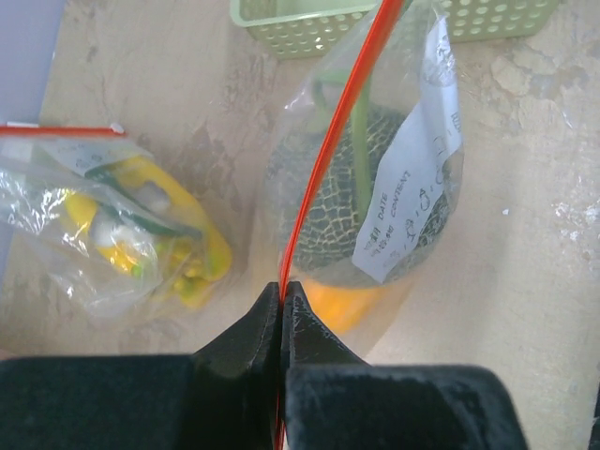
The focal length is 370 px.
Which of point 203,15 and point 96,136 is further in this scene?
point 203,15

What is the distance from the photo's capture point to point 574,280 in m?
0.321

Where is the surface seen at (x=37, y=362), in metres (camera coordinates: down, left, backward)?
(0.012, 0.024, -0.033)

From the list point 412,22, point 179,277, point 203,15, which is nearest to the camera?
point 412,22

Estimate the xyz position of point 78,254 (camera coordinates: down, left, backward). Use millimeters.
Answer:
(19, 166, -265)

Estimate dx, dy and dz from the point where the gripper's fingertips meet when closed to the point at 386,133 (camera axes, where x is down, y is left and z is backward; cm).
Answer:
(-7.2, -4.9, -3.2)

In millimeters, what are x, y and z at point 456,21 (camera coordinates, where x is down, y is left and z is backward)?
(-184, -134, -320)

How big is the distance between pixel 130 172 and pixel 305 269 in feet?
0.801

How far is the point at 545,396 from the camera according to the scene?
1.051 feet

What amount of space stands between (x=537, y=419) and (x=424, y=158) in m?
0.288

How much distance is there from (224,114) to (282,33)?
0.120m

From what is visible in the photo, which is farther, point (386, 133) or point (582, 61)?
point (582, 61)

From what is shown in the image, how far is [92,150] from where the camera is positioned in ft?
1.134

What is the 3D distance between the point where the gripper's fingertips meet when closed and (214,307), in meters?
0.289

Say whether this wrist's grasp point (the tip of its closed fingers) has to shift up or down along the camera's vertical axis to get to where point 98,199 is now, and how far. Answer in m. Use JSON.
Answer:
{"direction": "up", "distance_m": 0.046}

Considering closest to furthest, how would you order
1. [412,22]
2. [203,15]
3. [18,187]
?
1. [412,22]
2. [18,187]
3. [203,15]

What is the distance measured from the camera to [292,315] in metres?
0.104

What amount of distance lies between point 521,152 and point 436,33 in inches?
8.59

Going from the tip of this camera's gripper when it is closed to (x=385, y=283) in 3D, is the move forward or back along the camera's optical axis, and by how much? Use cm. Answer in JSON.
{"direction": "forward", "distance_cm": 5.6}

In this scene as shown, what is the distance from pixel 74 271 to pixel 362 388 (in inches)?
11.92

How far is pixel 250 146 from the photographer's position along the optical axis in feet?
1.363

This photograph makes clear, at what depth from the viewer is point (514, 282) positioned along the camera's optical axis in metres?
0.333

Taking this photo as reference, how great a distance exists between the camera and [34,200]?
0.249 meters

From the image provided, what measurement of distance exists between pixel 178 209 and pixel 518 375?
1.143 ft

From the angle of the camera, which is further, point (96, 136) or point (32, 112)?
point (32, 112)

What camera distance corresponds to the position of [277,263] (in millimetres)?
396

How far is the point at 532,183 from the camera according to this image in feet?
1.099
